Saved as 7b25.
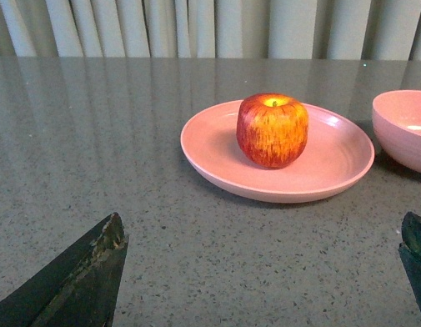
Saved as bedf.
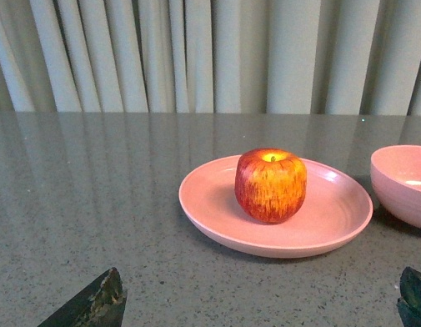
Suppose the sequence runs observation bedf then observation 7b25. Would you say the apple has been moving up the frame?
Yes.
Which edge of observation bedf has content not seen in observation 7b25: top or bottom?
Top.
